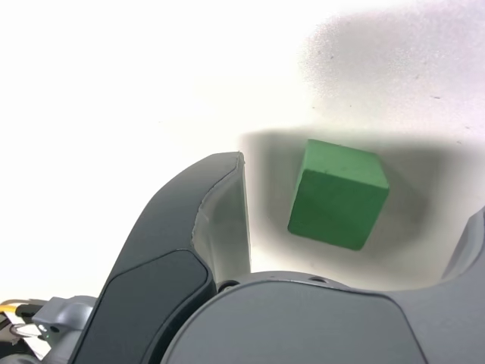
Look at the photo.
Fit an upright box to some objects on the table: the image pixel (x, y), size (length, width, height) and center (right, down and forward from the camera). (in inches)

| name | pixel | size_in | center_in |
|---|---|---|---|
| green cube | [341, 192] | [1.6, 1.5, 1.6] | [2.0, 0.2, 6.3] |

